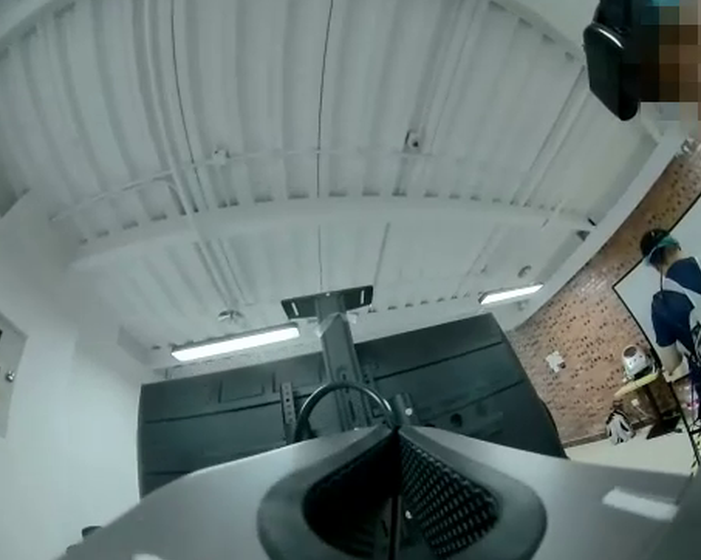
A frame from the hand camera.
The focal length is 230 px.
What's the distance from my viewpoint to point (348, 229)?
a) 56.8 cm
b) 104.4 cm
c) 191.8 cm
c
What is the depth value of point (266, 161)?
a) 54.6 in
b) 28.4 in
a
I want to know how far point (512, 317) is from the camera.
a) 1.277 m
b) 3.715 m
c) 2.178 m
b
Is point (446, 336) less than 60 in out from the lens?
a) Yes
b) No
a
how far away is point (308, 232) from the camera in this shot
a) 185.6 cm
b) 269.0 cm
a
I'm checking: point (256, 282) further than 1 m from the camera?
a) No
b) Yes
b
